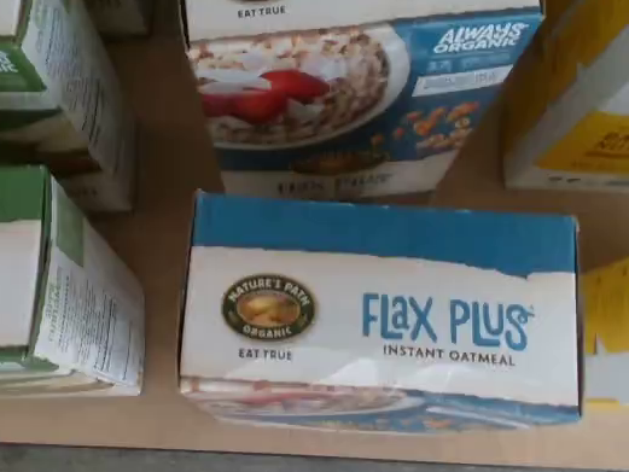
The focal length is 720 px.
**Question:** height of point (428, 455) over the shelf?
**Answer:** Measured up from the shelf, point (428, 455) is at 0.0 cm.

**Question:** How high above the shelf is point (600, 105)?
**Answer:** Point (600, 105) is 12.9 cm above the shelf.

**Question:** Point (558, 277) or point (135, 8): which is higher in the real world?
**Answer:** The one that's higher is point (558, 277).

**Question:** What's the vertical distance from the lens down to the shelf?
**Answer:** The camera is 43.1 cm above the shelf.

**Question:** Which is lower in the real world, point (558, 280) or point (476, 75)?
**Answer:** The one that's lower is point (476, 75).

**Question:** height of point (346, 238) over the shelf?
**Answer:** Point (346, 238) is 20.5 cm above the shelf.

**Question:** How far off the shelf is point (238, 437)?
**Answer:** Relative to the shelf, the height of point (238, 437) is 0.0 cm.

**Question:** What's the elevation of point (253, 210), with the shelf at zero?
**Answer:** Measured up from the shelf, point (253, 210) is at 20.3 cm.

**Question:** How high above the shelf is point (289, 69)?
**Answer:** Relative to the shelf, the height of point (289, 69) is 18.3 cm.

